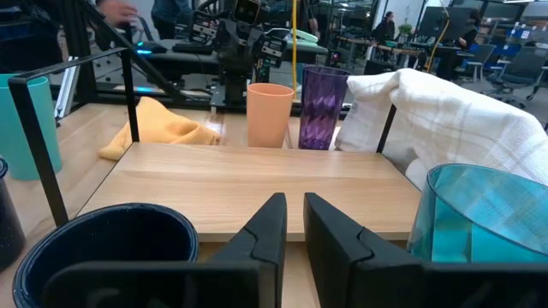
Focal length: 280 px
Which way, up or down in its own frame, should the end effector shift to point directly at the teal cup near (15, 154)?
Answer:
Move down.
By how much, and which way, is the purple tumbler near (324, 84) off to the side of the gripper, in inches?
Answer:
It comes to 3.2 in right.
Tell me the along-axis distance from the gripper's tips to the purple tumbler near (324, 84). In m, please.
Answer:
It's 0.405 m.
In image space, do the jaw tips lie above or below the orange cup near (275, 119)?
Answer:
The jaw tips appear below the orange cup near (275, 119) in the photo.
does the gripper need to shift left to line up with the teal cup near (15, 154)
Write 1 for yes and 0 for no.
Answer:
1
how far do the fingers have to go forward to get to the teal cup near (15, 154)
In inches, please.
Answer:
That'd be 9.5 in.
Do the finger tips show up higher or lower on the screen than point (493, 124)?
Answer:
In the image, the finger tips appear lower than point (493, 124).
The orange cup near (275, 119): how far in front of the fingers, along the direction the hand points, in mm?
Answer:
Estimated 340 mm.
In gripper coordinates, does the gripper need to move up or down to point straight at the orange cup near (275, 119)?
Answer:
You'd move down.
